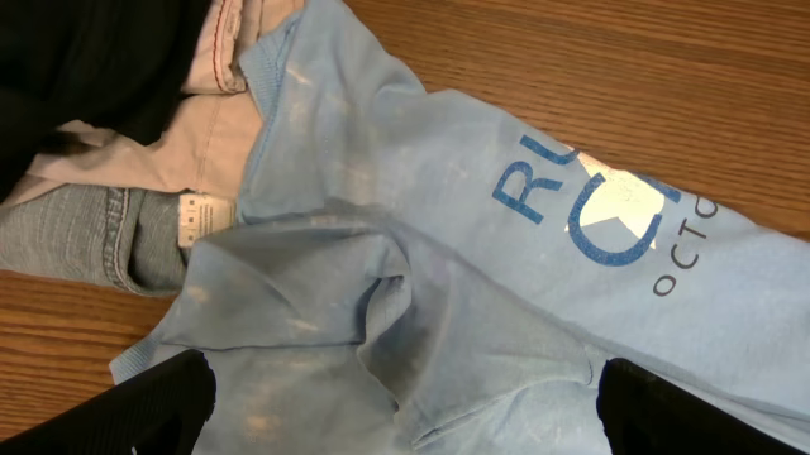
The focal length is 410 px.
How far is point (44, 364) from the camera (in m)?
0.221
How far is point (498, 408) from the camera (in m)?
0.218
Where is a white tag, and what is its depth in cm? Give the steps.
Location: (206, 210)
Edge pixels: (179, 220), (234, 220)
Span in pixels = 234 - 179 = 55 px
True span ~ 2.5 cm
Depth = focal length * true span / span in pixels = 410 * 2.5 / 55 = 18.6 cm
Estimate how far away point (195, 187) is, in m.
0.187
